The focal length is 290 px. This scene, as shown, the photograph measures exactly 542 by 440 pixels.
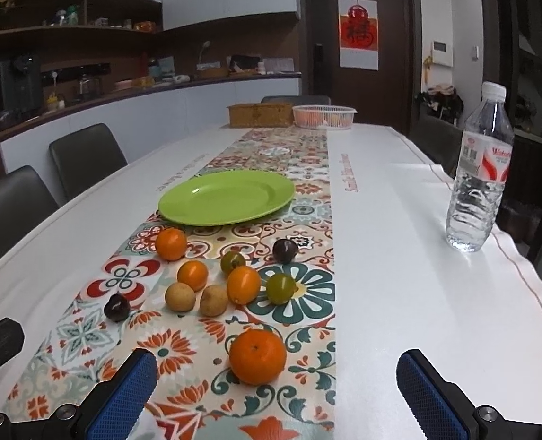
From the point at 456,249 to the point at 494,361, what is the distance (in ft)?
0.606

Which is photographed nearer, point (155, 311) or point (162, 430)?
point (162, 430)

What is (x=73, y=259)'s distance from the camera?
0.355m

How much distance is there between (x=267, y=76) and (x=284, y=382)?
83.60 inches

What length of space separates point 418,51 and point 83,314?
8.531 feet

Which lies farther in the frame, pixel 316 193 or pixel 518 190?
pixel 518 190

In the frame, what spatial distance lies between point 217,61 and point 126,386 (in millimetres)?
2536

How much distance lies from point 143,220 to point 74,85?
5.449 ft

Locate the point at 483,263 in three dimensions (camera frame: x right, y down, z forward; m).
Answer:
(0.276, 0.046, 0.303)

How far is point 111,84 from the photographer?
176.4 centimetres

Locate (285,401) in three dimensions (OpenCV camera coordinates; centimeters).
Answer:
(1.0, 12.4, 17.4)

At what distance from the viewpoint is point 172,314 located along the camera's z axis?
0.839 ft

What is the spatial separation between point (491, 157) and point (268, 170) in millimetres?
446

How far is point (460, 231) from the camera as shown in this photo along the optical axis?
32.6 centimetres

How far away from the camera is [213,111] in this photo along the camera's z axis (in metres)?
2.102

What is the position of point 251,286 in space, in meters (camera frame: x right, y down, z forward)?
(-0.018, 0.059, 0.257)

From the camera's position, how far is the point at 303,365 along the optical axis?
7.94 inches

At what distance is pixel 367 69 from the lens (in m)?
2.184

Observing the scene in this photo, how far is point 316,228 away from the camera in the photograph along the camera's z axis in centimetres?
39.0

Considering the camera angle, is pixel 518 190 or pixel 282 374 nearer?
pixel 282 374

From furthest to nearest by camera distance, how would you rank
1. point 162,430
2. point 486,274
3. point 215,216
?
point 215,216 > point 486,274 > point 162,430

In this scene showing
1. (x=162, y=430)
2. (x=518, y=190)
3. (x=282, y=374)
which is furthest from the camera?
(x=518, y=190)

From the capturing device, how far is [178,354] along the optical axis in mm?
213
